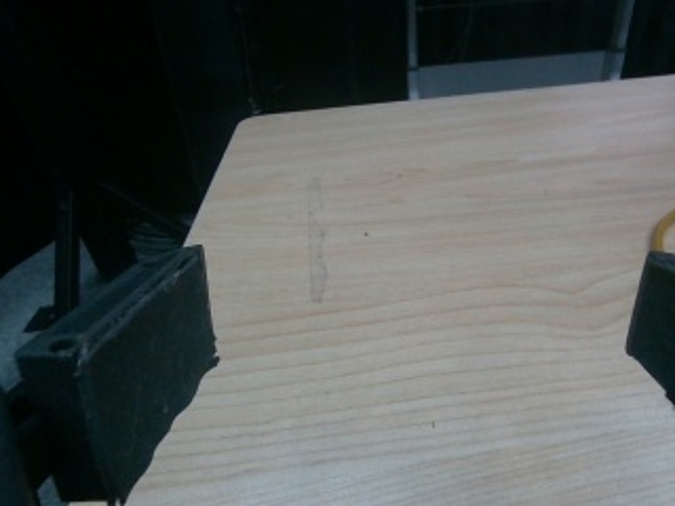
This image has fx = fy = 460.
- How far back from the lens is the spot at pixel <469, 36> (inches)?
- Looking through the camera, the spot at pixel <469, 36> is about 71.4 inches away.
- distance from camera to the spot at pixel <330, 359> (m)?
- Along the camera's viewing axis, the spot at pixel <330, 359> is 0.193 metres out.
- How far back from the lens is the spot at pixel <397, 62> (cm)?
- The distance from the camera to the spot at pixel <397, 62> is 162.6 centimetres.
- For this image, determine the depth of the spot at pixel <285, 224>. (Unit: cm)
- The spot at pixel <285, 224> sits 29.9 centimetres from the camera.
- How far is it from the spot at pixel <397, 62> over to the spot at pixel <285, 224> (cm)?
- Between the spot at pixel <397, 62> and the spot at pixel <285, 224>, the distance is 150.6 centimetres.
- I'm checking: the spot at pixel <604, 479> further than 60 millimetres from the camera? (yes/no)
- Yes.
